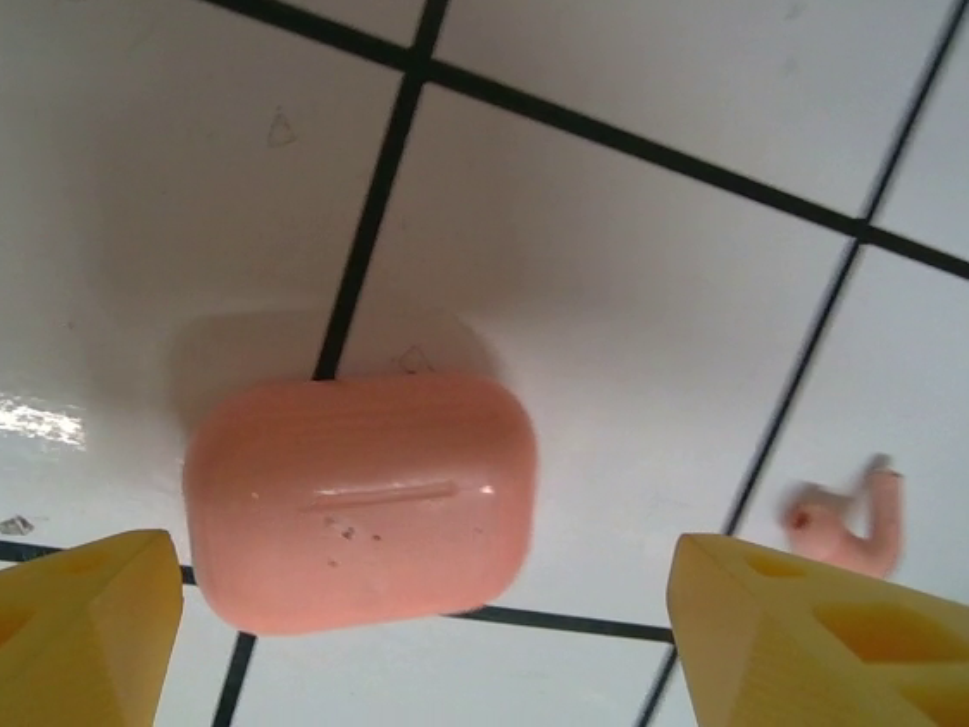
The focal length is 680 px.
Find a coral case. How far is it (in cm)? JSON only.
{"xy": [361, 495], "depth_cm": 10.8}
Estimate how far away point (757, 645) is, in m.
0.068
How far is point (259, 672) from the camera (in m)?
0.137
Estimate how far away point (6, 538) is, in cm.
11.8
